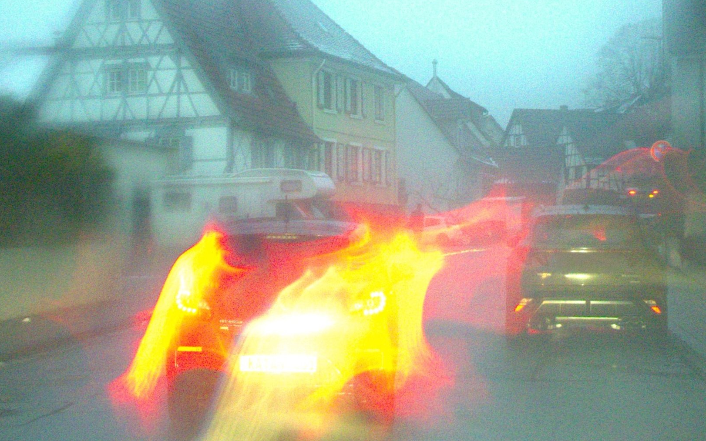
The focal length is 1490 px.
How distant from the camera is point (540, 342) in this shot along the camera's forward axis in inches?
669

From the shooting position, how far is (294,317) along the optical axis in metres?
9.62

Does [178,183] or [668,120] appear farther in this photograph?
[178,183]

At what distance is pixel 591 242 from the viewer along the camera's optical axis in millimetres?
16713

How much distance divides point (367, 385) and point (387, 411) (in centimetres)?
21

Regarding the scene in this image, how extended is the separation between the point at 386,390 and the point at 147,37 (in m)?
43.4

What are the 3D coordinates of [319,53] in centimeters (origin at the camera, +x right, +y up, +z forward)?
(-129, 641, 5757)

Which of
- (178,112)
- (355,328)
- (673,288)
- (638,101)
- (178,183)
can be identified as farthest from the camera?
(178,112)

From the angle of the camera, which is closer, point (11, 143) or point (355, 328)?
point (355, 328)

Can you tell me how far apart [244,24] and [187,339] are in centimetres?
4849

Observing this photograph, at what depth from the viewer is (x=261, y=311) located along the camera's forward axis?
965cm

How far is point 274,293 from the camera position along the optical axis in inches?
381

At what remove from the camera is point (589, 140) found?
41650 mm

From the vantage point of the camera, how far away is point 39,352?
1622cm

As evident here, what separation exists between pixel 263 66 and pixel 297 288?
148ft

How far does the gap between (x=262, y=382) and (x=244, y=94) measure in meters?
42.9

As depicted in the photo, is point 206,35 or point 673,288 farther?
point 206,35

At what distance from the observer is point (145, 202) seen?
45803 millimetres

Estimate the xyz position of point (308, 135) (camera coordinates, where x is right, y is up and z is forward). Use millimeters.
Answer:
(-1641, 3121, 55029)

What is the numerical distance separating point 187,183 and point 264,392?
118 feet

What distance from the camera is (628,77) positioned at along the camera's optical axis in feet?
136

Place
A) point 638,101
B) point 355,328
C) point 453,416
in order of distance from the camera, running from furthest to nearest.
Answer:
point 638,101
point 453,416
point 355,328

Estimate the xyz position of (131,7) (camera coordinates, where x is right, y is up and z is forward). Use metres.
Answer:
(-7.73, 7.37, 51.99)
